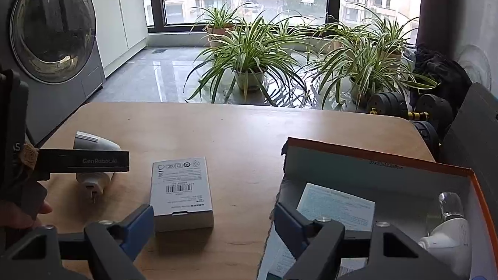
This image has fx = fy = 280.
Which horizontal direction in the frame leads the washing machine at [47, 42] to the teal box at [338, 204]?
=> right
Which is it in the photo: is the washing machine at [47, 42] to the left or to the right of the small white box at [182, 192]?
=> left
Quick one: the small white box at [182, 192] wider than 38 millimetres?
=> yes
Which horizontal direction in the frame leads the washing machine at [47, 42] to the orange-rimmed open box at [382, 167]?
=> right
